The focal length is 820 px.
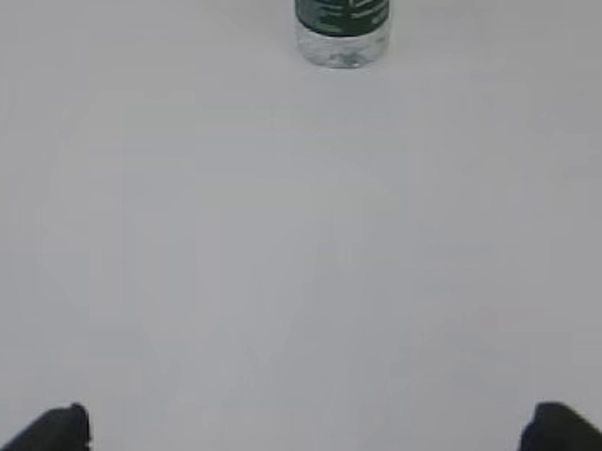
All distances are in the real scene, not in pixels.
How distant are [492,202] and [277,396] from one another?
0.536 ft

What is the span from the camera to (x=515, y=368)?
0.378 metres

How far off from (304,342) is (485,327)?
8.7cm

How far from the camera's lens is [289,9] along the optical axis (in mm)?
566

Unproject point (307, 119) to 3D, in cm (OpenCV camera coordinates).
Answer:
(0.4, -6.3, 49.5)

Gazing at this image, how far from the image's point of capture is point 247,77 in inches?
20.51

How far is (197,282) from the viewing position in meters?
0.420

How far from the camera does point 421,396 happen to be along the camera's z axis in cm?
37.0

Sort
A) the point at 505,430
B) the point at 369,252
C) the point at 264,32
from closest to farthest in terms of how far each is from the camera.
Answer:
the point at 505,430 < the point at 369,252 < the point at 264,32

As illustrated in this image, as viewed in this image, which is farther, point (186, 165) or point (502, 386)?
point (186, 165)

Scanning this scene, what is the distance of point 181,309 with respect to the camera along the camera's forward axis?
40.9cm

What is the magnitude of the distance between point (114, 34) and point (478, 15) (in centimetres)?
24.2

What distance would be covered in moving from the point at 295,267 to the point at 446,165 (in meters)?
0.110

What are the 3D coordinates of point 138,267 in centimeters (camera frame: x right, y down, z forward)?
(-8.4, 2.2, 42.7)

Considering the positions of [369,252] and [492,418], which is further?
[369,252]

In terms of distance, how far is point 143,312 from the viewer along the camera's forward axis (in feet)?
1.339

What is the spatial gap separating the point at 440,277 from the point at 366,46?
175 millimetres

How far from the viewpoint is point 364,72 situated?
523 mm

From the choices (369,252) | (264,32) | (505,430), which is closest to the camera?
(505,430)

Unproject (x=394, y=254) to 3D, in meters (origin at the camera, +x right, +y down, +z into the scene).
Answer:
(0.049, 0.015, 0.426)

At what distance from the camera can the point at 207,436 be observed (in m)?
0.362

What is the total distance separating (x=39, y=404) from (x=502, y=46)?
0.353 meters

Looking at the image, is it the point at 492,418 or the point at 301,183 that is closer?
the point at 492,418
